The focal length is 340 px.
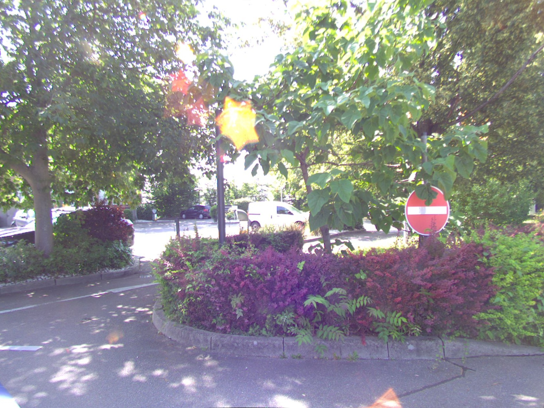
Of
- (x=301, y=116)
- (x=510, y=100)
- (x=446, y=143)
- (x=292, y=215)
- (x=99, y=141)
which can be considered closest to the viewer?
(x=301, y=116)

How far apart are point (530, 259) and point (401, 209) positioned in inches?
57.0

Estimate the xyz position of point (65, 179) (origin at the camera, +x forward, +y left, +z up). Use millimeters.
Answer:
(10700, 6778, 790)

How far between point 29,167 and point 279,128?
7.08m

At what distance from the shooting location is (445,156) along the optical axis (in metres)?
4.01

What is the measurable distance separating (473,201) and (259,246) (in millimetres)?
10213

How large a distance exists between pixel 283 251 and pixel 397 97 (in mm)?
5037

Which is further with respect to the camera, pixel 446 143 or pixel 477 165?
pixel 446 143

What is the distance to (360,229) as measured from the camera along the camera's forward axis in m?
18.9

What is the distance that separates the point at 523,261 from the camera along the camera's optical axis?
3175mm

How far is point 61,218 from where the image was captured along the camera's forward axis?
8753mm

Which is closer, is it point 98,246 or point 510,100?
point 510,100

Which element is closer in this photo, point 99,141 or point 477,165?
point 477,165

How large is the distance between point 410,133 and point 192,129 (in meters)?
5.40

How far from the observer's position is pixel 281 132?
3.98 metres

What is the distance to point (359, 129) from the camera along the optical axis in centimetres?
393

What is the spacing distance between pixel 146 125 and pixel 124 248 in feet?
15.2

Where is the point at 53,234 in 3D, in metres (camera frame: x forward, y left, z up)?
(8.56, 5.75, -0.79)

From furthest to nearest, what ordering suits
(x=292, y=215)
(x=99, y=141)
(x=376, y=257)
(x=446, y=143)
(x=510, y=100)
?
(x=292, y=215) > (x=99, y=141) > (x=376, y=257) > (x=510, y=100) > (x=446, y=143)

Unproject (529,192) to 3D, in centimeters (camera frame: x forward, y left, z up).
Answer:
(1263, -905, 38)

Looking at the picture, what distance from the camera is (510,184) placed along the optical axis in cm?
738

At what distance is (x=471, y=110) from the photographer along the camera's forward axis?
721 cm

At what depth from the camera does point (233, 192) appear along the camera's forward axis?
142 ft
